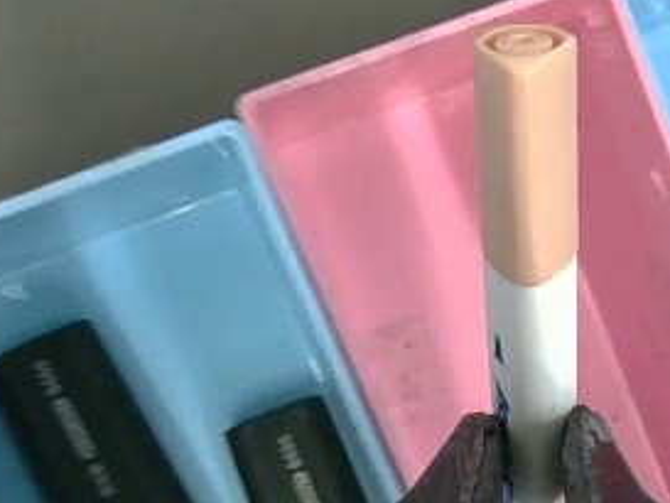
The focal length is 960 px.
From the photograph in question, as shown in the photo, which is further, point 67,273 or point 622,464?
point 67,273

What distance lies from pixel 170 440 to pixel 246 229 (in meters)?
0.05

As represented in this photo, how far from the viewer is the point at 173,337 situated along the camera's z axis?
0.23 meters

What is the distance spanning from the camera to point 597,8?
0.18 m

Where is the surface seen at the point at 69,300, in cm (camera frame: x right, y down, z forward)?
(-5.9, 1.2, 23.1)

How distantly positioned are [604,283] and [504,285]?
115 millimetres

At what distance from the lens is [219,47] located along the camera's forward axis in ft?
0.80

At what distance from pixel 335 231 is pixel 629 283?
7.2 centimetres

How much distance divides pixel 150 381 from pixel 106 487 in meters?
0.03

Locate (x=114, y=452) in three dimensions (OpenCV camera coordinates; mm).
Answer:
(-47, 44, 219)

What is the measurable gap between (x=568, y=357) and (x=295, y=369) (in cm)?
11.3

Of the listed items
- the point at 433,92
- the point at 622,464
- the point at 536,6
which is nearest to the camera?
the point at 622,464

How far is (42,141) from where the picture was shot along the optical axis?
9.33 inches

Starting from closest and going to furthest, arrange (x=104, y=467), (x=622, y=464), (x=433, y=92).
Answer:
(x=622, y=464), (x=104, y=467), (x=433, y=92)

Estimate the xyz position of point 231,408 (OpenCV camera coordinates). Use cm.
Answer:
(-2.4, 3.7, 23.3)

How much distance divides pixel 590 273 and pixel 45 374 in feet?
0.42

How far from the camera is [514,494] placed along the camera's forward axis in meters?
0.14

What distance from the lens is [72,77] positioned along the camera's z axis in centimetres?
23.9

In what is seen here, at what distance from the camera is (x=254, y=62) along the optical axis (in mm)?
243

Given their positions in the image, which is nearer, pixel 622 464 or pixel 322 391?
pixel 622 464

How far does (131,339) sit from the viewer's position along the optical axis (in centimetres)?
23.2

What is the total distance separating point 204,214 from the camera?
0.771 ft
